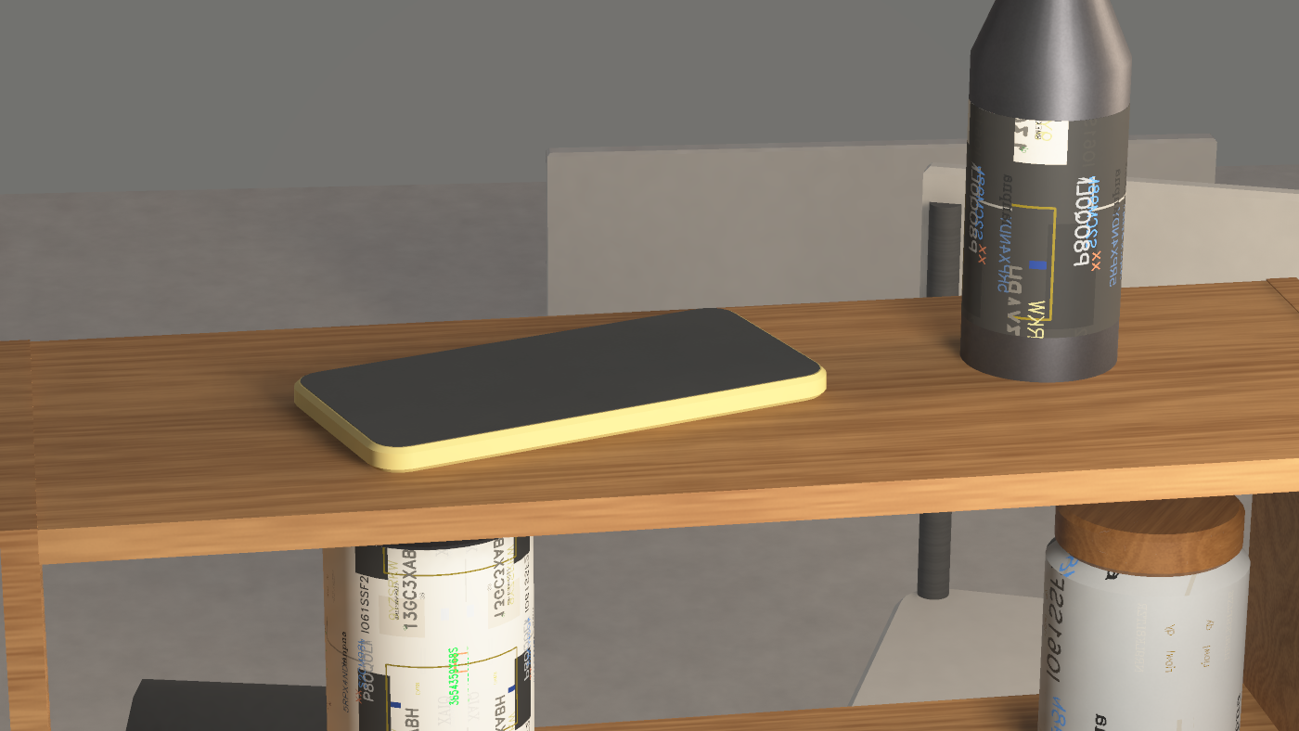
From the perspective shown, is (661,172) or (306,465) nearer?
(306,465)

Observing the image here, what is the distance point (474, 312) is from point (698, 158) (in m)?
0.696

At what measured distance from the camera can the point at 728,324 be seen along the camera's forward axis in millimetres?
1238

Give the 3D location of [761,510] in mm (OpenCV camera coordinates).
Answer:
(33, 43, 1127)

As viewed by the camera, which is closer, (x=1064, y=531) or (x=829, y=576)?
(x=1064, y=531)

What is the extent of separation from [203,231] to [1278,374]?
15.391ft

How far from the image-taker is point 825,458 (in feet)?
3.767

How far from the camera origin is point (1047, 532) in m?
4.703

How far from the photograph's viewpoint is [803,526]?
471.9cm

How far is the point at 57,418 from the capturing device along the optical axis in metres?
1.177

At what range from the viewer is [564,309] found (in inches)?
194.29

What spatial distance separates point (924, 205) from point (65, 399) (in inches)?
82.55

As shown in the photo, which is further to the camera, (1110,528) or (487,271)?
(487,271)

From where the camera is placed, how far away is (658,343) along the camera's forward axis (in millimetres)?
1220

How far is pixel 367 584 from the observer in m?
1.174

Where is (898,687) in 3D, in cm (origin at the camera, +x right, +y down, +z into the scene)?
(20.7, 26.8, 317.4)

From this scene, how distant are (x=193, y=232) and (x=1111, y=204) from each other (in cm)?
469.6
